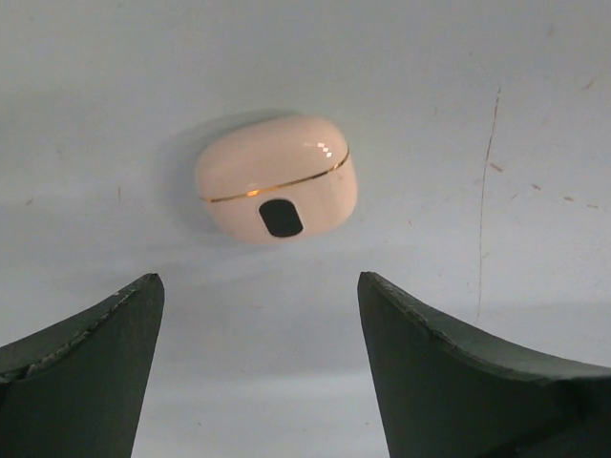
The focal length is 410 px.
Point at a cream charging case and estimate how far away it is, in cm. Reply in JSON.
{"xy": [276, 176], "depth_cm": 13.2}
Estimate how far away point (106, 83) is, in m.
0.135
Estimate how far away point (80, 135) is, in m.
0.150
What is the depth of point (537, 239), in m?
0.172
